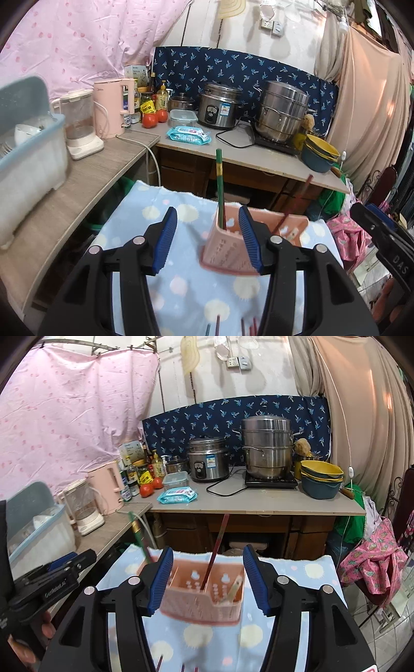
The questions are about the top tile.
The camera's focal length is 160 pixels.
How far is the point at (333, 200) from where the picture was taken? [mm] 771 mm
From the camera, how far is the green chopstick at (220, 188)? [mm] 237 mm
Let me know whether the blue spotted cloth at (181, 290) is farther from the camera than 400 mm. nope
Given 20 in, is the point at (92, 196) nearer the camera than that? yep
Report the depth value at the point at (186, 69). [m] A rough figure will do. 1.01 m
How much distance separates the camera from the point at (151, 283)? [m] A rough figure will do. 0.23 m
